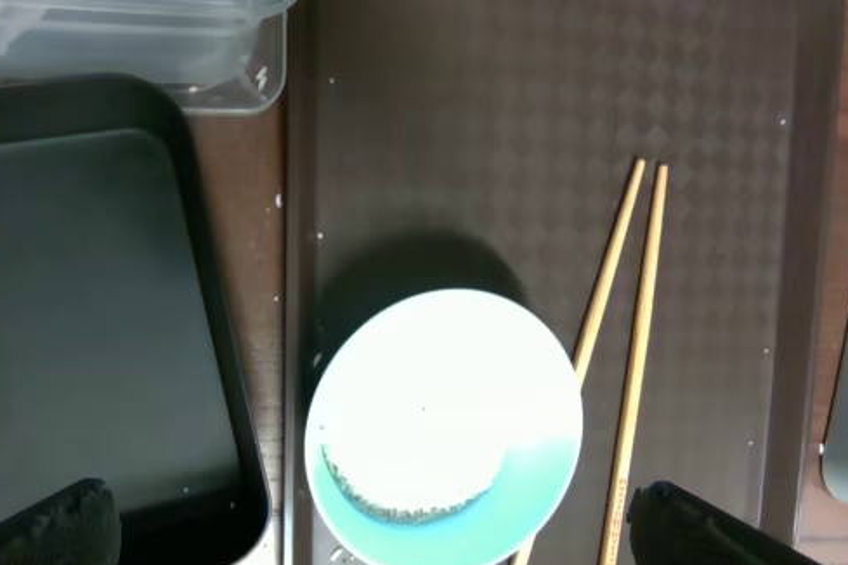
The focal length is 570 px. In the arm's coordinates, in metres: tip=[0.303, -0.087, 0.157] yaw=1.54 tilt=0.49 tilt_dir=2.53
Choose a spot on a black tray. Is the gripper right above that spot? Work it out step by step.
Black tray: at (19, 305)
Spot straight below the gripper: (268, 367)
Offset right in the image ≈ -0.099 m
Offset up in the image ≈ 0.027 m
Image right, in the arm's axes = (cos(yaw), sin(yaw)) = (cos(1.54), sin(1.54)) = (0.031, 1.000)
Image up, in the arm's axes = (-sin(yaw), cos(yaw)) = (-1.000, 0.031)
Move = offset right × image right + offset up × image up = -0.099 × (0.031, 1.000) + 0.027 × (-1.000, 0.031) = (-0.030, -0.098) m
New position = tip + move = (0.303, -0.087) + (-0.030, -0.098) = (0.273, -0.185) m
Length of the move = √((-0.030)² + (-0.098)²) = 0.102 m
Lined up (within 0.02 m)? 0.102 ≥ 0.02, so no
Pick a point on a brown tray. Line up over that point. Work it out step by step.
Brown tray: at (479, 106)
Spot straight below the gripper: (268, 367)
Offset right in the image ≈ 0.098 m
Offset up in the image ≈ 0.123 m
Image right, in the arm's axes = (cos(yaw), sin(yaw)) = (cos(1.54), sin(1.54)) = (0.031, 1.000)
Image up, in the arm's axes = (-sin(yaw), cos(yaw)) = (-1.000, 0.031)
Move = offset right × image right + offset up × image up = 0.098 × (0.031, 1.000) + 0.123 × (-1.000, 0.031) = (-0.120, 0.102) m
New position = tip + move = (0.303, -0.087) + (-0.120, 0.102) = (0.183, 0.015) m
Length of the move = √((-0.120)² + 0.102²) = 0.157 m
Lined up before moving (within 0.02 m)? 0.157 ≥ 0.02, so no
